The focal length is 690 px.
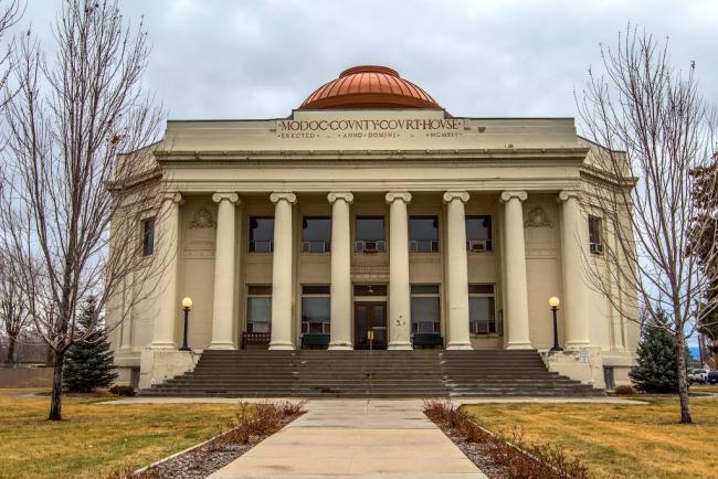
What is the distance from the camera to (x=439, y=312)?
34219mm

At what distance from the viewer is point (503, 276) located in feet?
109

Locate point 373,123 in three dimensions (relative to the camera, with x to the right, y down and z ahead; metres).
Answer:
(0.72, -5.66, 33.44)

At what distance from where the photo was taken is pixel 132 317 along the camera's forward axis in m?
35.1

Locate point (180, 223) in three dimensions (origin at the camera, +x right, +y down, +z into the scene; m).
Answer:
(-8.67, -0.78, 33.44)

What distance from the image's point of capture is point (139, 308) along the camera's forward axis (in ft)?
115

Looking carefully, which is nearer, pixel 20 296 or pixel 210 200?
pixel 20 296

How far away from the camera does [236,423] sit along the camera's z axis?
1495 centimetres

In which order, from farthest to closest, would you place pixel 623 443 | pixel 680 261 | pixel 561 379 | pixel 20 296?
pixel 561 379 > pixel 20 296 > pixel 680 261 > pixel 623 443

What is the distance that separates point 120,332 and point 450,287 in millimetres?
17444

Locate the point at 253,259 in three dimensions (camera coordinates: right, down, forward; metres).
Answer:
(-5.31, 1.03, 34.66)

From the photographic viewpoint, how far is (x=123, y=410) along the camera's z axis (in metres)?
19.9

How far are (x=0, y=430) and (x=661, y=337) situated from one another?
971 inches

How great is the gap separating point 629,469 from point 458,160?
78.7 feet

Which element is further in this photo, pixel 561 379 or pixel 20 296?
pixel 561 379

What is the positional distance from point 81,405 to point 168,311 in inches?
380

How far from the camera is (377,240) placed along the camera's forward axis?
3491cm

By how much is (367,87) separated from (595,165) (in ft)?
47.0

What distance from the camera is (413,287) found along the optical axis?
113 feet

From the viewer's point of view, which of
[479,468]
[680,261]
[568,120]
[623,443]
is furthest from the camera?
[568,120]

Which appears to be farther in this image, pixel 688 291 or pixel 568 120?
pixel 568 120

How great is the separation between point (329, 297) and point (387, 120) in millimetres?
9186

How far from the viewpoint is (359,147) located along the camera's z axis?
33094mm
